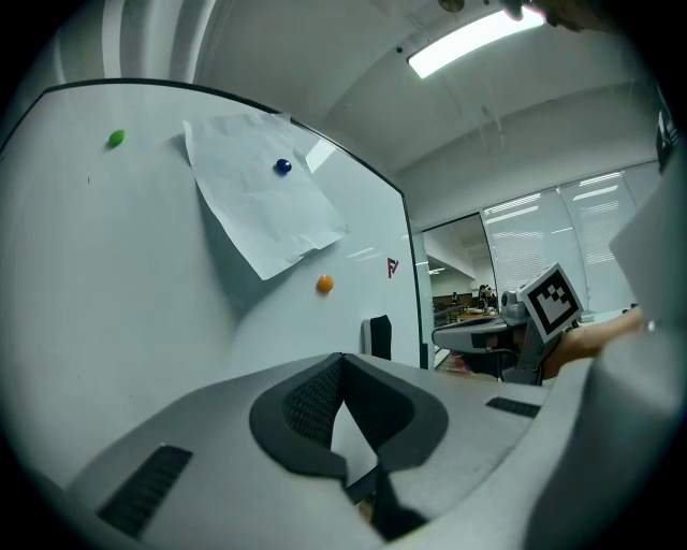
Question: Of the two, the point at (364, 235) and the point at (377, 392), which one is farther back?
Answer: The point at (364, 235), it's more distant.

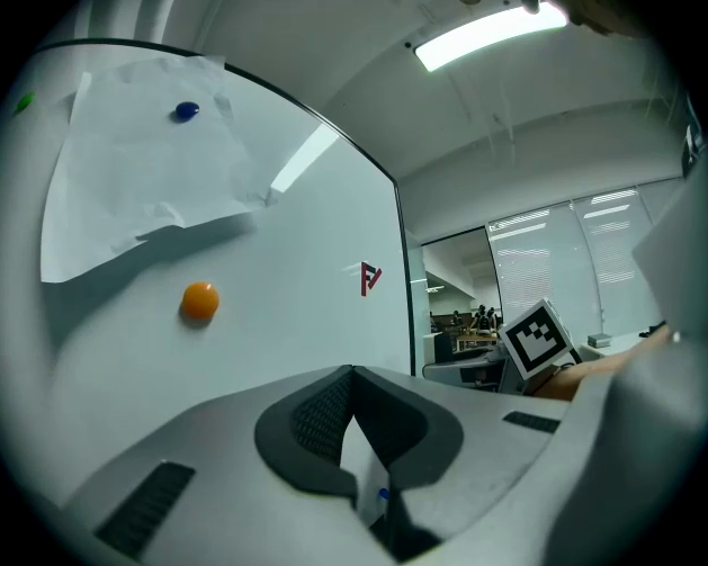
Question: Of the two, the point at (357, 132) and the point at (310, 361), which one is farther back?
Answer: The point at (357, 132), it's more distant.

